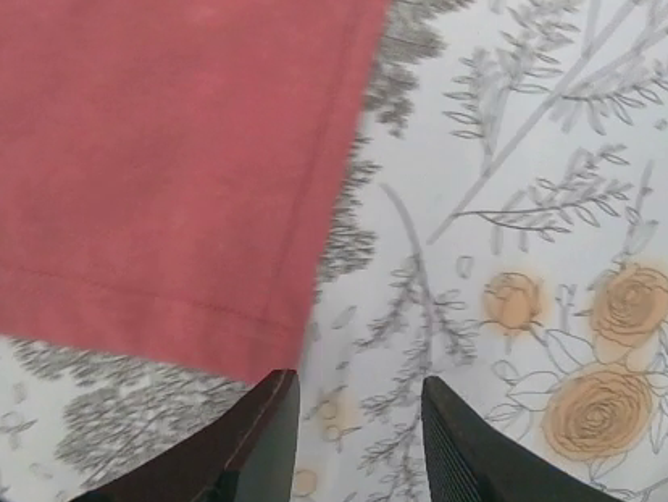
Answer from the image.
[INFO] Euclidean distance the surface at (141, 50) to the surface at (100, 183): 35 mm.
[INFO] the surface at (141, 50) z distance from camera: 161 mm.
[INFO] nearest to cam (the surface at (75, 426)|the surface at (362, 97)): The surface at (362, 97).
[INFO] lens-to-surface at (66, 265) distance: 176 mm.
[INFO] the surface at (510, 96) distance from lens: 172 mm.
